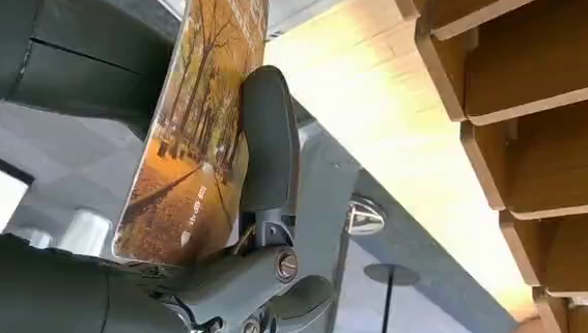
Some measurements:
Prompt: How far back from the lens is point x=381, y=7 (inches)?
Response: About 7.5in

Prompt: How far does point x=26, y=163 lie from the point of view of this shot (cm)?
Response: About 231.7cm

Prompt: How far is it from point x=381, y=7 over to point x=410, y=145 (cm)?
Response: About 9.6cm

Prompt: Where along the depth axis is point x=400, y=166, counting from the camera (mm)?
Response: About 282mm

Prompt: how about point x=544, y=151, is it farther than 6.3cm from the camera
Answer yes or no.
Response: Yes

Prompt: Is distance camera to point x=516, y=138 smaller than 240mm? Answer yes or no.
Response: Yes

